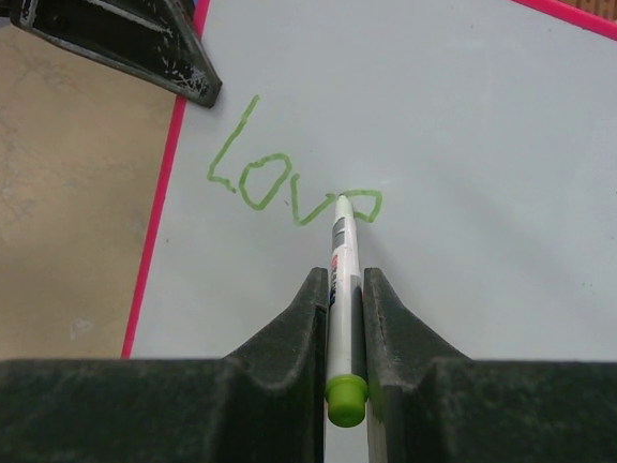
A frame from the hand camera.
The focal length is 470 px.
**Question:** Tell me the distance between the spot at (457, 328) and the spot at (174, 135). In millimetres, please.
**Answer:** 171

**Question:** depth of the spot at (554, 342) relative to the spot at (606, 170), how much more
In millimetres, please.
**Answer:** 30

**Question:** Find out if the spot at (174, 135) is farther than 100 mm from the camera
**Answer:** yes

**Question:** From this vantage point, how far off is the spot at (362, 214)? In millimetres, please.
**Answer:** 222

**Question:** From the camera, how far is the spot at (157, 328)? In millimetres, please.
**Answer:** 277

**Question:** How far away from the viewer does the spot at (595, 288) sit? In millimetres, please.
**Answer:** 203

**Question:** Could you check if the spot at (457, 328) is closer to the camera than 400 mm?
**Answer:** yes

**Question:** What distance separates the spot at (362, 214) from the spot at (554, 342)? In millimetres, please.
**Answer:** 113

